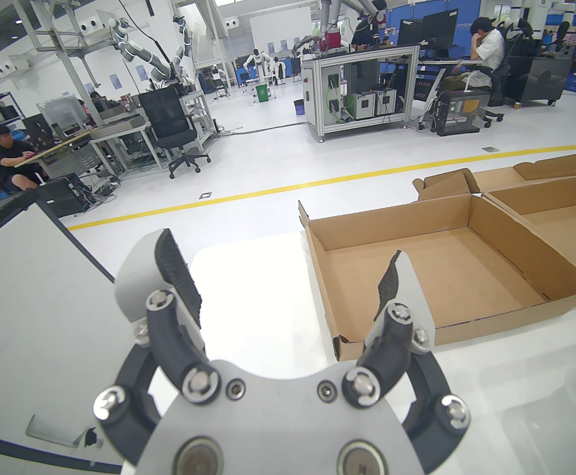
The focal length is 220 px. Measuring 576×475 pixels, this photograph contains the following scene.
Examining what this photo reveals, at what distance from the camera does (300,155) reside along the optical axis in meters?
2.630

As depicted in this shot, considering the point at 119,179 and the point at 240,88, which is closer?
the point at 119,179

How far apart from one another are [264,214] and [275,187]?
452 mm

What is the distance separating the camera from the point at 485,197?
362 mm

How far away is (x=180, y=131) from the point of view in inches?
109.81

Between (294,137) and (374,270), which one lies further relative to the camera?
(294,137)

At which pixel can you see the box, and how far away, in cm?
(449, 333), 23.4 cm

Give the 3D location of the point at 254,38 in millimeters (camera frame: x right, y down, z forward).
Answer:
(-642, -5067, 5119)

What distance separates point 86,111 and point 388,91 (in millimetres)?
4791

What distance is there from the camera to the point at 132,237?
77.07 inches

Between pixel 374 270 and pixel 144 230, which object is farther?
pixel 144 230

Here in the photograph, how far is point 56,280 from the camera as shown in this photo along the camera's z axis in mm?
385

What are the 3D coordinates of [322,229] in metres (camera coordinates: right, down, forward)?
(0.080, -0.020, 0.408)

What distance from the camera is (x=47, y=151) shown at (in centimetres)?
238.5

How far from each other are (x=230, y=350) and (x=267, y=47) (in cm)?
705.8

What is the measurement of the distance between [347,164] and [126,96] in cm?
397.0

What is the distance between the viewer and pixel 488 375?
22.2 centimetres

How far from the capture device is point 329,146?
2.698 metres
